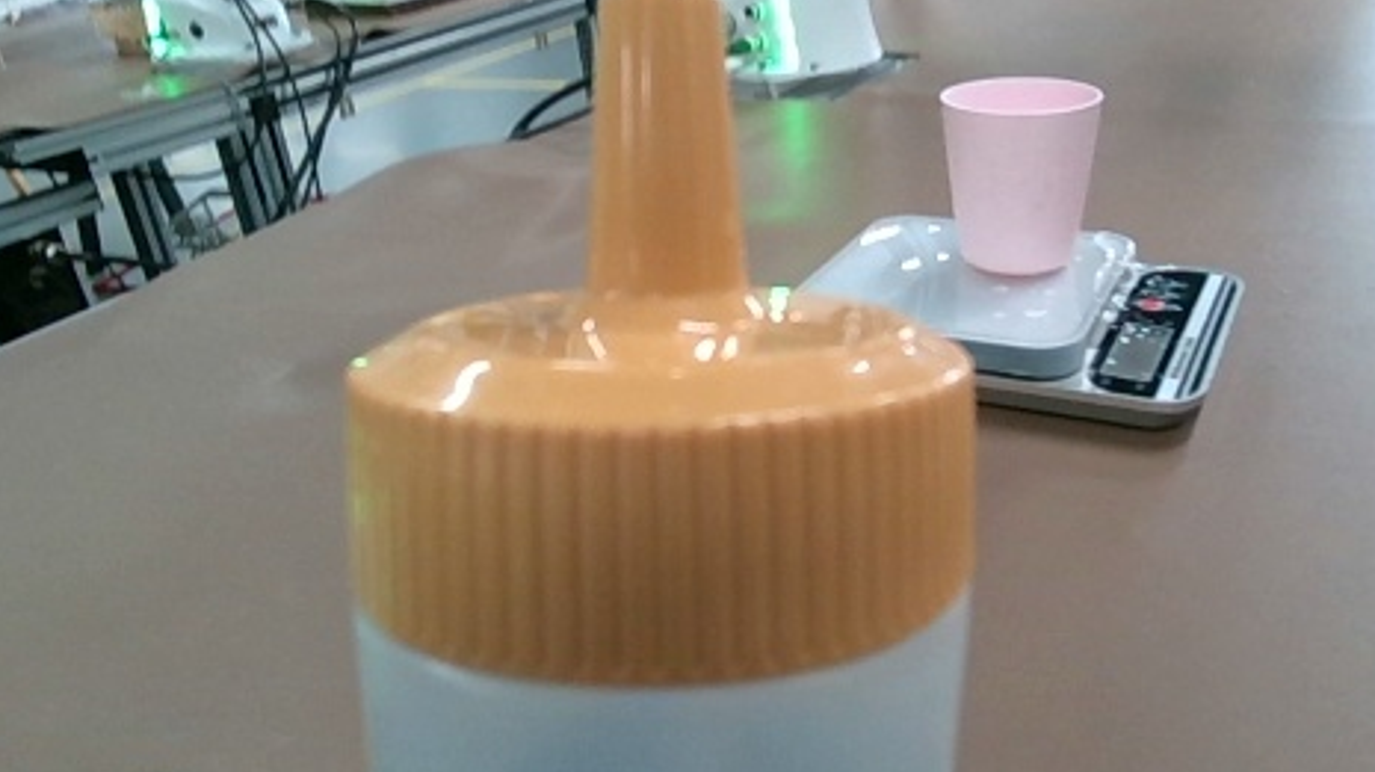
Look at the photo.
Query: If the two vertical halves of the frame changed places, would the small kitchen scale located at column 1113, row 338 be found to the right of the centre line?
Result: no
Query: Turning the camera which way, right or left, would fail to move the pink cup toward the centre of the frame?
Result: left
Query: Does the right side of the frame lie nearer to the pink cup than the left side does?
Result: yes
